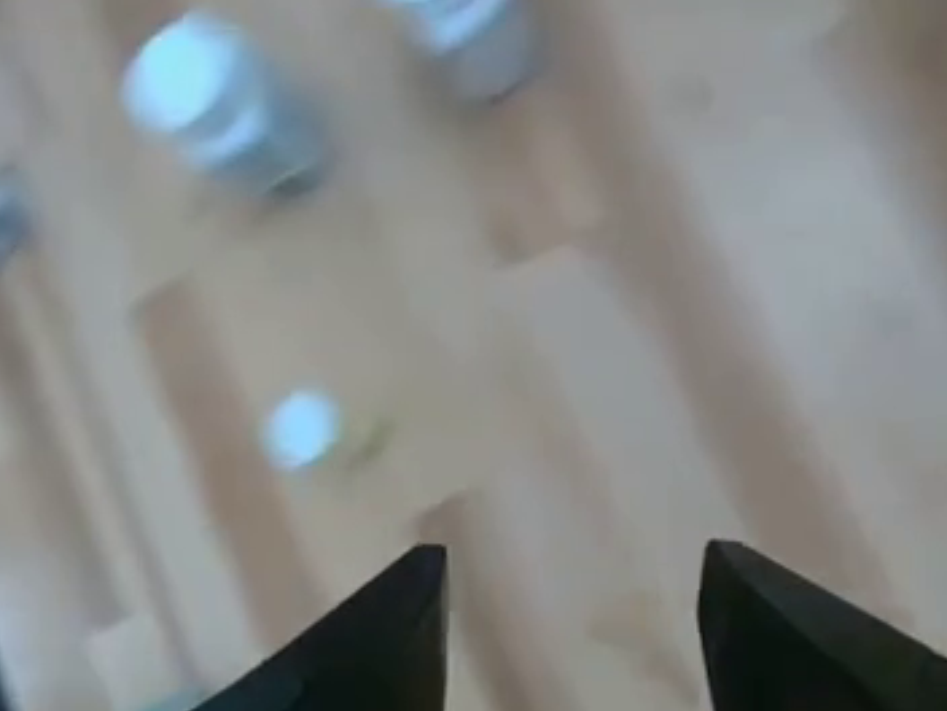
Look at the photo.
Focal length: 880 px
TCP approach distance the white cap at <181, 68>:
25.8 cm
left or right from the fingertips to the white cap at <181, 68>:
left
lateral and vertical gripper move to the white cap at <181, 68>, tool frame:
left 12.8 cm, up 7.0 cm
